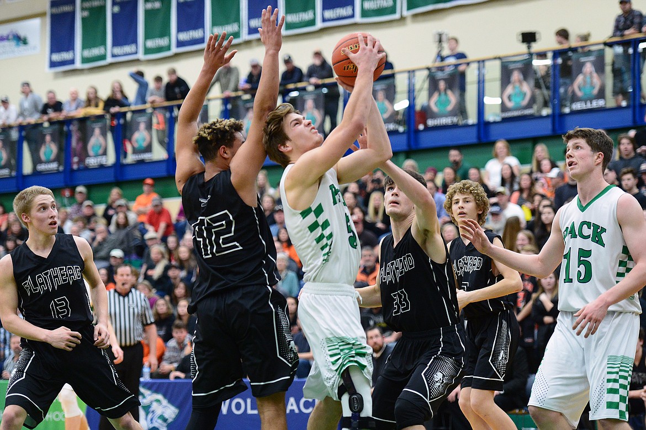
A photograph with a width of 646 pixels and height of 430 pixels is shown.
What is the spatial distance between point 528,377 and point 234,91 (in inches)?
449

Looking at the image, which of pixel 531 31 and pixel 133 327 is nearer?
pixel 133 327

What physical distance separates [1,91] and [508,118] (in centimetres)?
1664

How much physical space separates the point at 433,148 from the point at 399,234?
35.3 ft

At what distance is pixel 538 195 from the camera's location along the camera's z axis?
38.3 ft

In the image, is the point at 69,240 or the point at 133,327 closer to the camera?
the point at 69,240

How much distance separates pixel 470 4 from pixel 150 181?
8.22 metres

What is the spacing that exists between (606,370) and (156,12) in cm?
1886

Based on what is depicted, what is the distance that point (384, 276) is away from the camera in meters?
5.59

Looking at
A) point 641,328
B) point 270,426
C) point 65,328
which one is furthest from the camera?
point 641,328

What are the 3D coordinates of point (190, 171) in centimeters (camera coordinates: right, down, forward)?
(-88, -29, 525)

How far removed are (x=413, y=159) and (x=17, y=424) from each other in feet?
37.9

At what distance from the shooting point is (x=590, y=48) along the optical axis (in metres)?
13.6

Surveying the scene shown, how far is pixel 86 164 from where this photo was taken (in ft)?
63.1

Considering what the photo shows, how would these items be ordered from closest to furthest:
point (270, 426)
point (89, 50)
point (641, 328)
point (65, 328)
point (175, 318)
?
point (270, 426) < point (65, 328) < point (641, 328) < point (175, 318) < point (89, 50)

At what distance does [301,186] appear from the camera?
4.64m

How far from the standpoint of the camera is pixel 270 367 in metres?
4.93

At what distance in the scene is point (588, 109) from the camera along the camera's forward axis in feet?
45.3

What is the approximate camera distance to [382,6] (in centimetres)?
1844

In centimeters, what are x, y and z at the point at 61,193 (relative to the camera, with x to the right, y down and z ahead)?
(-668, -55, 2006)

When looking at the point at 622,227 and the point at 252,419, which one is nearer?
the point at 622,227

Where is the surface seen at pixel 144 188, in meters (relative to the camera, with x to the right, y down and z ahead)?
(-4.19, -0.62, 18.41)

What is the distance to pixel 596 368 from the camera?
5.09 metres
